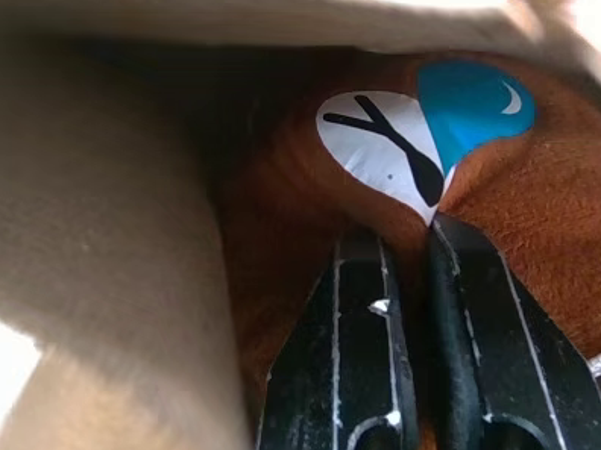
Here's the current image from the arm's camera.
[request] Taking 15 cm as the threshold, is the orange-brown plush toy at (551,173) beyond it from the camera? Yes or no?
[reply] no
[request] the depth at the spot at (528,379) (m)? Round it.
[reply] about 0.06 m
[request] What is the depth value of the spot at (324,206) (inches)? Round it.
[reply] about 4 in
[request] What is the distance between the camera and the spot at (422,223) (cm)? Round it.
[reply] about 9 cm
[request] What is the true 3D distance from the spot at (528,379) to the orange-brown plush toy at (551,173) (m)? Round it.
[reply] about 0.05 m
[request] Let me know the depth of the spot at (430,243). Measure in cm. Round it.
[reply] about 8 cm
